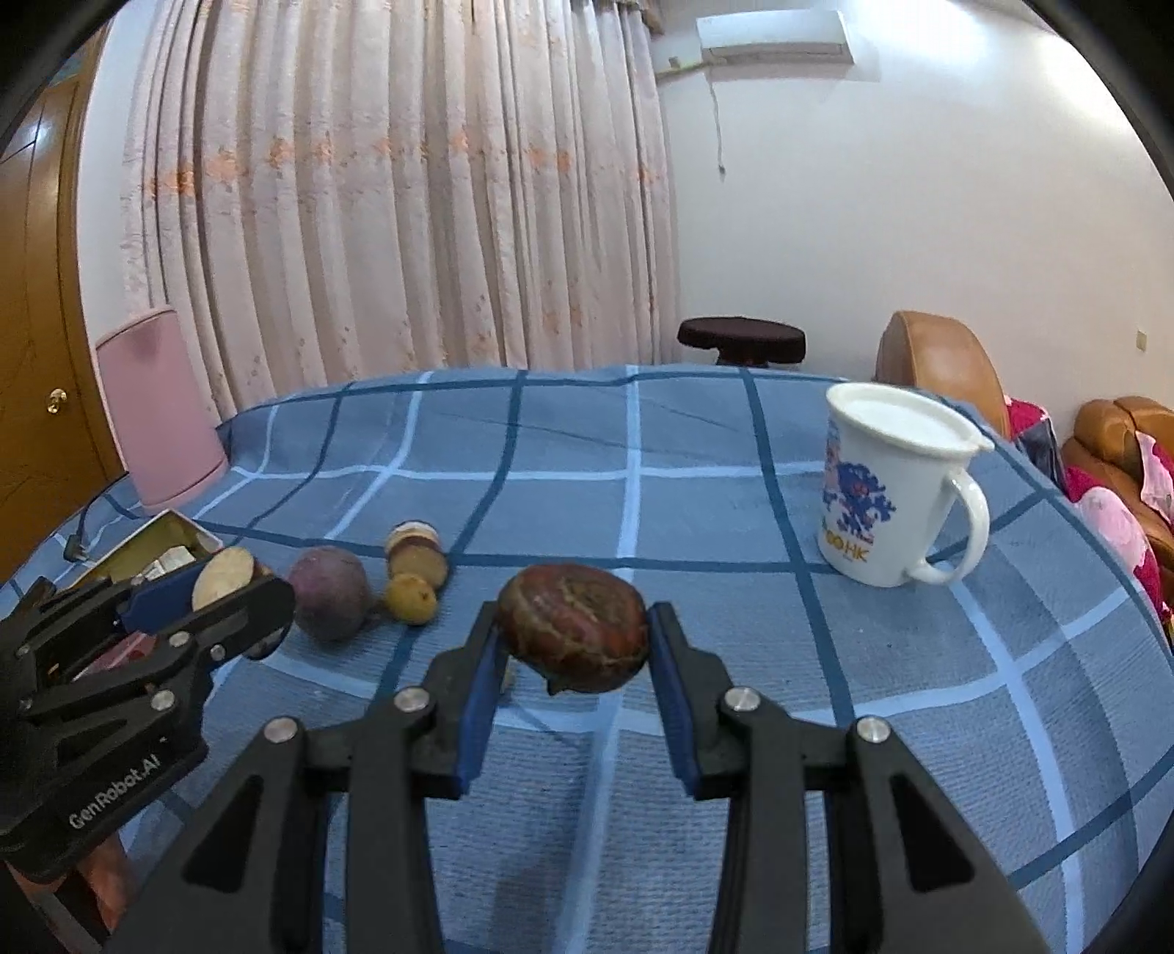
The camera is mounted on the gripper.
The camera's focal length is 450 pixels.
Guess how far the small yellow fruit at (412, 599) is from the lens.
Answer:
8.4 in
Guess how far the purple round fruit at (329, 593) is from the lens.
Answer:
7.6 in
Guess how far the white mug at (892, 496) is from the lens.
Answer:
7.3 in
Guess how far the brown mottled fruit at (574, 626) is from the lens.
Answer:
3.8 in
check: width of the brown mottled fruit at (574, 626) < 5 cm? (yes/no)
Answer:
Yes
